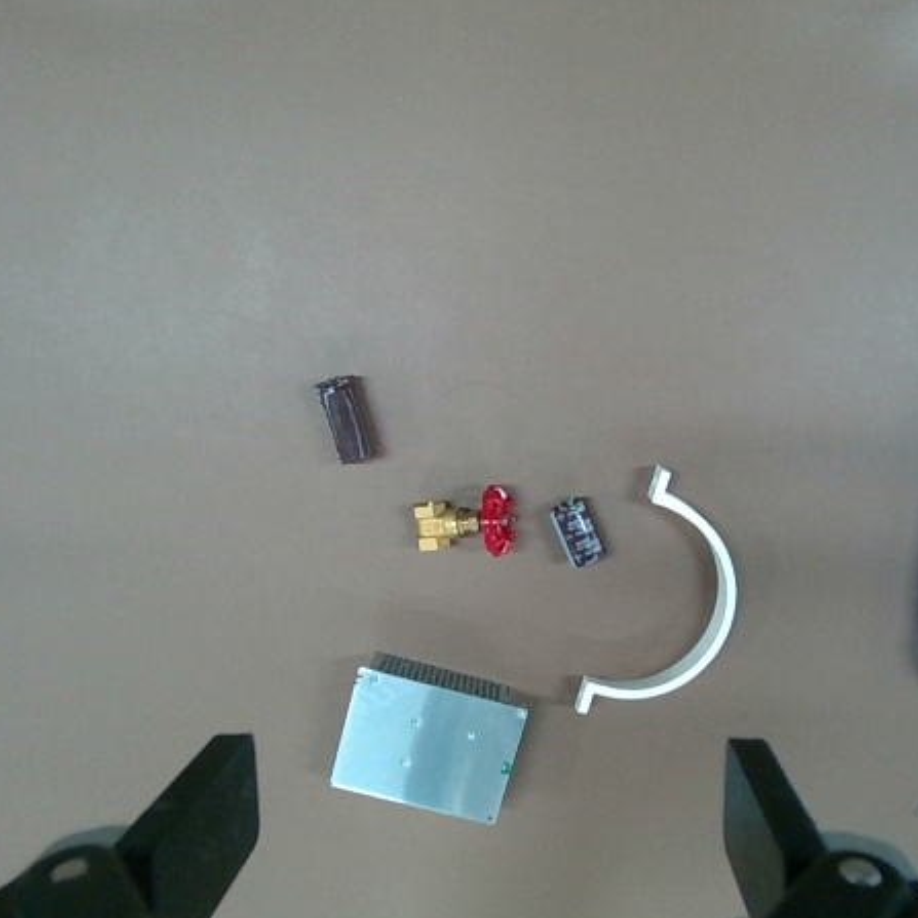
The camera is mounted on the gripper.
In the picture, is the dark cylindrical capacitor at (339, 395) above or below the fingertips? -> In the picture, the dark cylindrical capacitor at (339, 395) is above the fingertips.
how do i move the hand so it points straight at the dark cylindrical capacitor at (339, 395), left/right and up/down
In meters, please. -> Adjust 0.135m to the left and 0.088m up.
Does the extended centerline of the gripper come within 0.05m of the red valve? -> Yes
